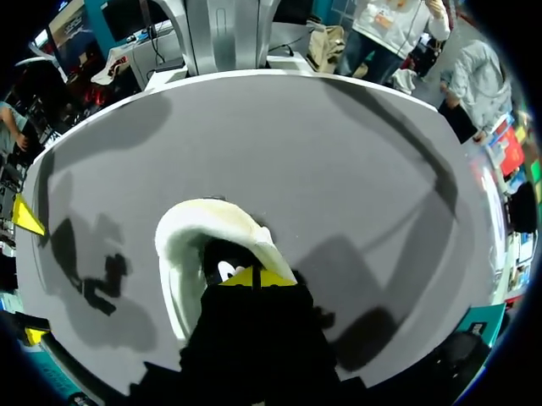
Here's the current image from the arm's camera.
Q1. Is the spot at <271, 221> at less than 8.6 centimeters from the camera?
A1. no

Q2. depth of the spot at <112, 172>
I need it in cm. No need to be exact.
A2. ~20 centimeters

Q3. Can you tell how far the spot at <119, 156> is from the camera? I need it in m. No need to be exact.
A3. ~0.21 meters

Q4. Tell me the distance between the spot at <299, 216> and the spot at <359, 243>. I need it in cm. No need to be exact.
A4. ~8 centimeters

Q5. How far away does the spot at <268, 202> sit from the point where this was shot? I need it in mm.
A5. ~197 millimeters

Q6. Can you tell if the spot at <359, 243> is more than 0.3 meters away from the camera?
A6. no

